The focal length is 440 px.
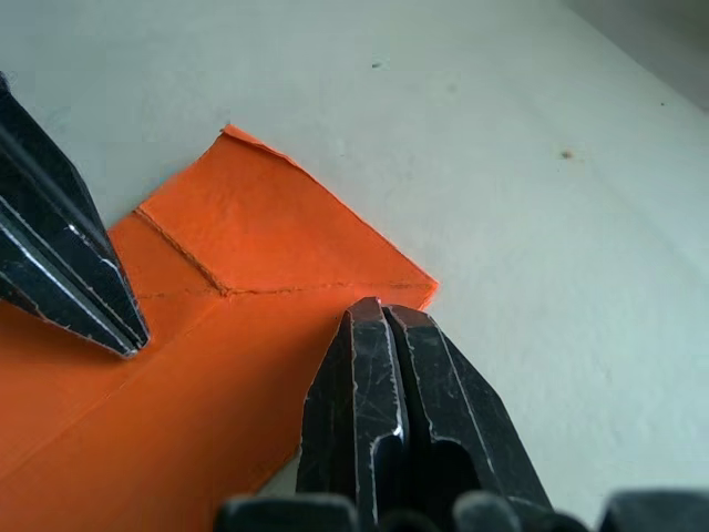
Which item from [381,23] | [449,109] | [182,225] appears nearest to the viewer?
[182,225]

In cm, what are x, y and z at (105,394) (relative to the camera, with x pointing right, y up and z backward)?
(-5.7, -3.0, -9.8)

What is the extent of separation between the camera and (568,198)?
0.130 m

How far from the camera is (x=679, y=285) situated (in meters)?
0.115

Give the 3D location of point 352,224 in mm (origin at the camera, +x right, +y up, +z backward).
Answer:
(-1, 10, -121)

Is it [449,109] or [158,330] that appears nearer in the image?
[158,330]

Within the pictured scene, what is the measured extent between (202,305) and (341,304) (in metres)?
0.035

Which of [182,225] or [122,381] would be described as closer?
[122,381]

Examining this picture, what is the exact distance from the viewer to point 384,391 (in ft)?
0.211

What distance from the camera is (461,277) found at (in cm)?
11.4

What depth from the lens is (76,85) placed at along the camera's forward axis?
0.508 ft

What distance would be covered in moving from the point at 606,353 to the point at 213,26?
18.5 centimetres

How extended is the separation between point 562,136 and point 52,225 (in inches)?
5.86

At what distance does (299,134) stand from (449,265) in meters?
0.068

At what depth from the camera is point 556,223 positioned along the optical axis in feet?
0.410

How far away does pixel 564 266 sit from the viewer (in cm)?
11.7

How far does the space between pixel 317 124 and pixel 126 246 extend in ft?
0.235

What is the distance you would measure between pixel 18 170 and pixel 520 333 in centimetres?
11.9

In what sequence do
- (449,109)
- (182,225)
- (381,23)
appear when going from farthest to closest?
(381,23) → (449,109) → (182,225)

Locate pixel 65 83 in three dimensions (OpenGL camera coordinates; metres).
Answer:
(-0.104, 0.064, -0.155)

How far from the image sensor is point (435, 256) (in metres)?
0.117

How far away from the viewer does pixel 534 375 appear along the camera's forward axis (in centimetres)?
10.1

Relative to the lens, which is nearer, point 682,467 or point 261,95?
point 682,467
